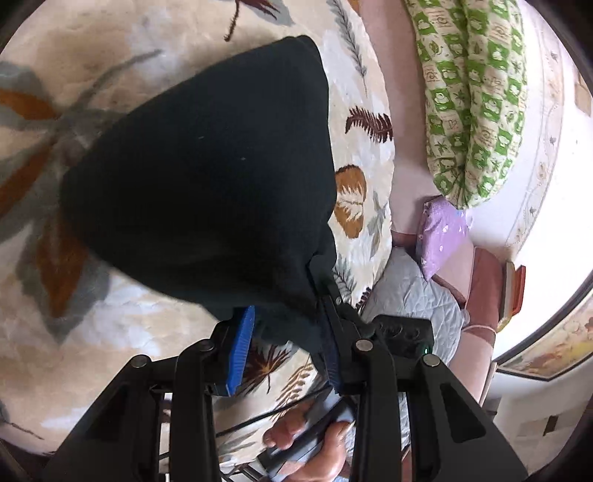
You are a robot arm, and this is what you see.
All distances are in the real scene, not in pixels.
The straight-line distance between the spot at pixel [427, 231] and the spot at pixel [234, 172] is fifty-eight centimetres.
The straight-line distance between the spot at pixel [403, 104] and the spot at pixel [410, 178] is eighteen centimetres.
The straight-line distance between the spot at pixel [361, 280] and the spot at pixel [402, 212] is twenty-three centimetres.
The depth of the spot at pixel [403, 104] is thirty-five centimetres.
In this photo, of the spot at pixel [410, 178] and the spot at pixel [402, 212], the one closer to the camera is the spot at pixel [410, 178].
